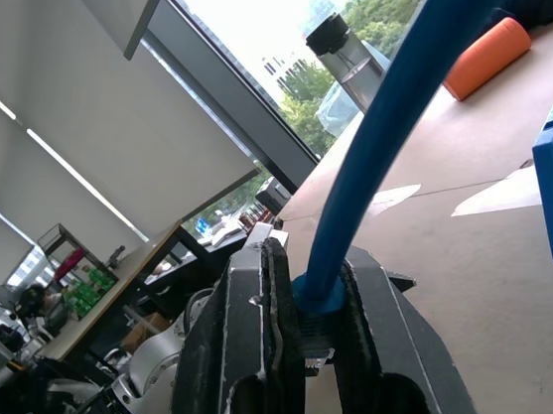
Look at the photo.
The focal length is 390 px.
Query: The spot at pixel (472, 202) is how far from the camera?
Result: Roughly 33.1 centimetres from the viewpoint.
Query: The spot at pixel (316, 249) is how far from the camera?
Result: Roughly 7.1 centimetres from the viewpoint.
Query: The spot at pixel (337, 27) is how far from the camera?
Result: Roughly 59.1 centimetres from the viewpoint.
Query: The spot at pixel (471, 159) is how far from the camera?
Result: Roughly 38.1 centimetres from the viewpoint.
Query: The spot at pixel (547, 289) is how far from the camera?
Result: Roughly 22.3 centimetres from the viewpoint.
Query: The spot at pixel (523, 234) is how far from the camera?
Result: Roughly 26.3 centimetres from the viewpoint.
